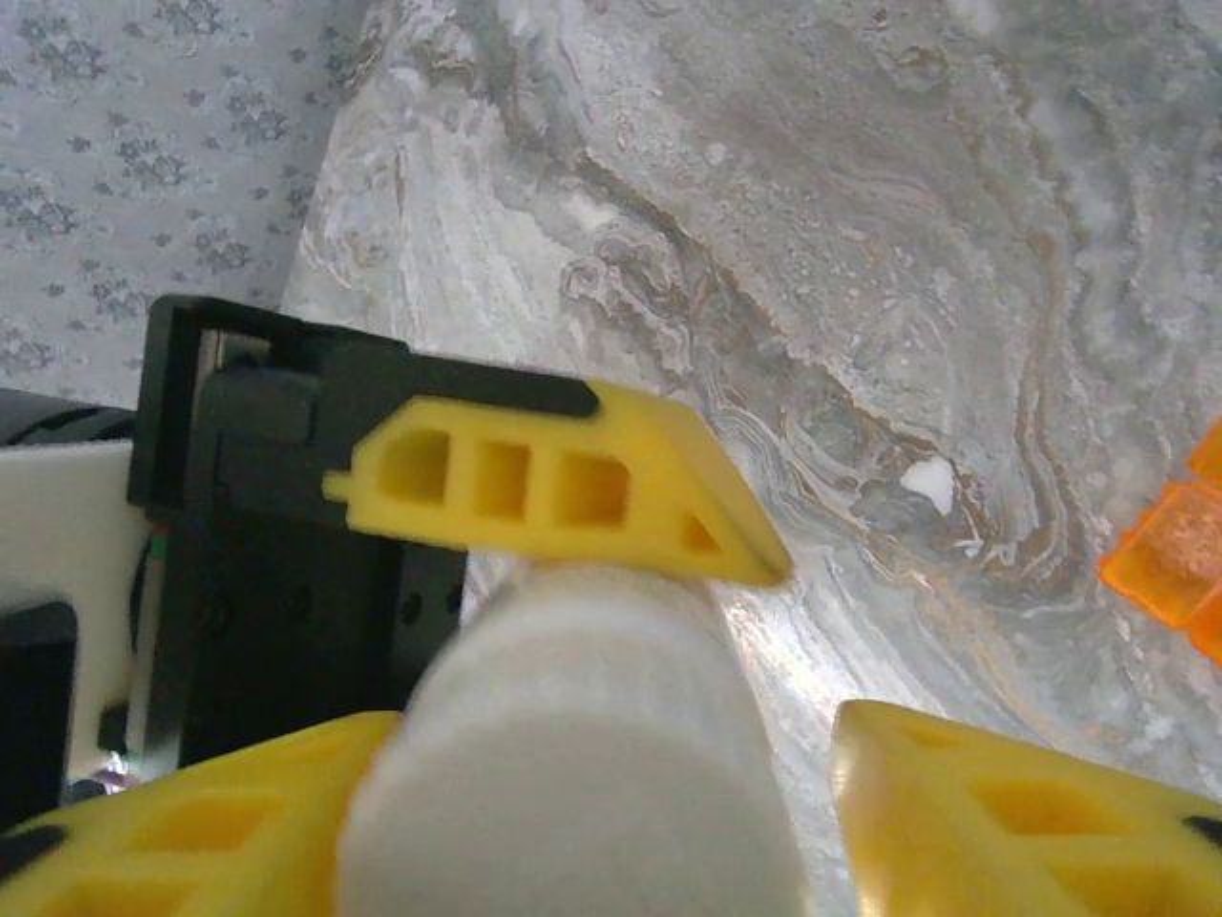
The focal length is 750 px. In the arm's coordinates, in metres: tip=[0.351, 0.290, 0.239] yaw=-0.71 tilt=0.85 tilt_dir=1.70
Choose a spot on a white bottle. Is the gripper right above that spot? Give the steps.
White bottle: at (575, 768)
Spot straight below the gripper: (1024, 593)
Offset right in the image ≈ 0.020 m (measured parallel to the ground, though from here the point appears left of the landing spot)
Offset up in the image ≈ 0.008 m (measured parallel to the ground, though from here the point appears below the landing spot)
Image right, in the arm's axes = (cos(yaw), sin(yaw)) = (cos(-0.71), sin(-0.71)) = (0.758, -0.652)
Image up, in the arm's axes = (-sin(yaw), cos(yaw)) = (0.652, 0.758)
Move = offset right · image right + offset up · image up = 0.020 · (0.758, -0.652) + 0.008 · (0.652, 0.758) = (0.020, -0.007) m
New position = tip + move = (0.351, 0.290) + (0.020, -0.007) = (0.371, 0.283) m
Distance to move = √(0.020² + (-0.007)²) = 0.021 m
Lined up (within 0.02 m)? 0.021 ≥ 0.02, so no
